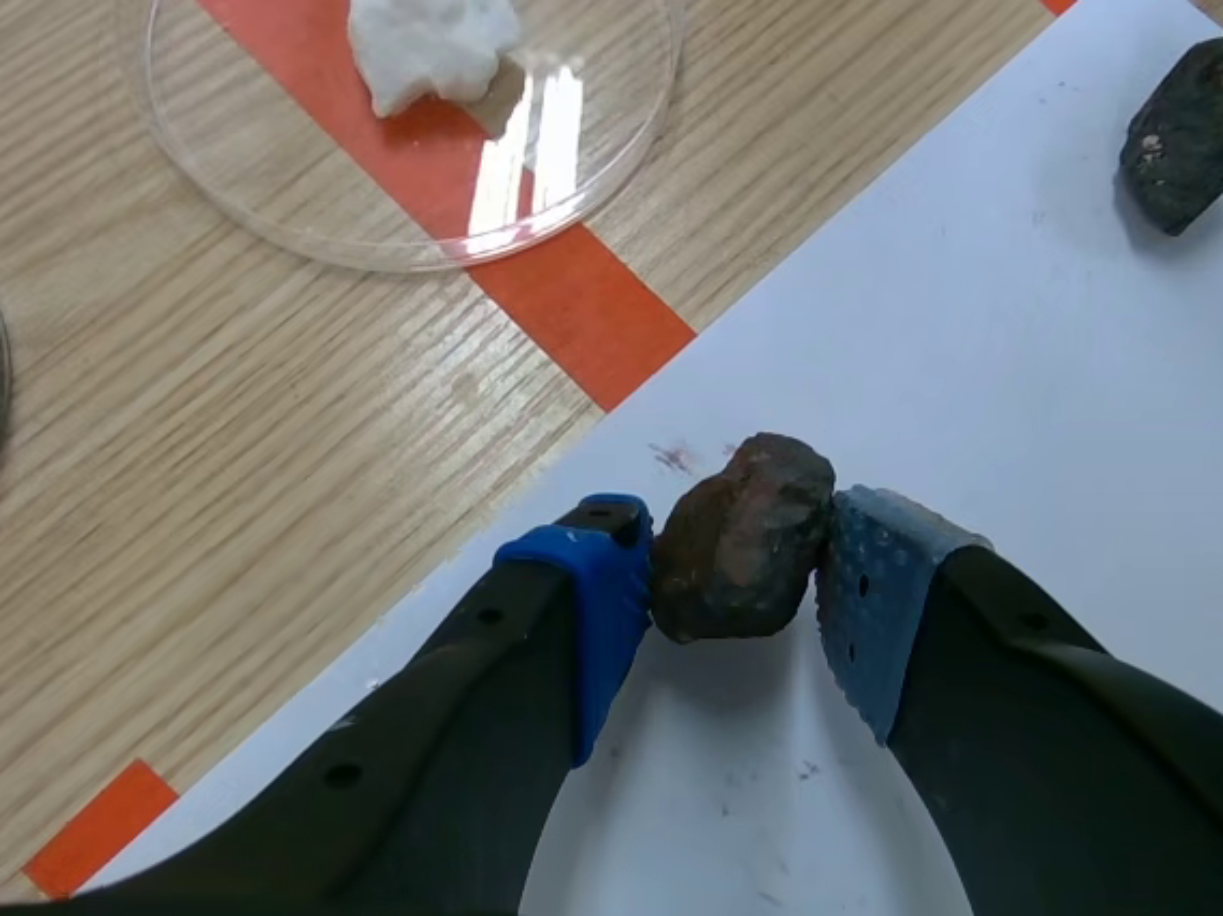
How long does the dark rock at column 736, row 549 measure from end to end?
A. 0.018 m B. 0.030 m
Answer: B
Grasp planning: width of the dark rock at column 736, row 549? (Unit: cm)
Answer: 2.1 cm.
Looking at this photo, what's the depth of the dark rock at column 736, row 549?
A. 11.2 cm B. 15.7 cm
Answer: A
